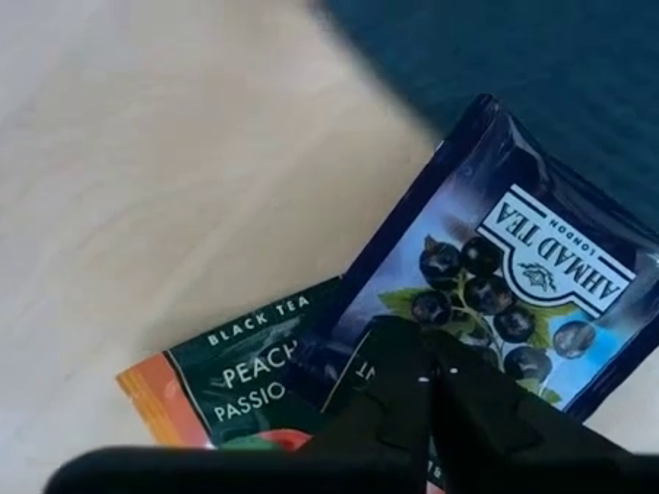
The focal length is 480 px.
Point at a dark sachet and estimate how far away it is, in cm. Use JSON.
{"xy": [507, 257], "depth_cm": 9.7}
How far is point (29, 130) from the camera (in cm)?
9.2
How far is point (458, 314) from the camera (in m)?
0.10
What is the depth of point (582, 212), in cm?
9.6
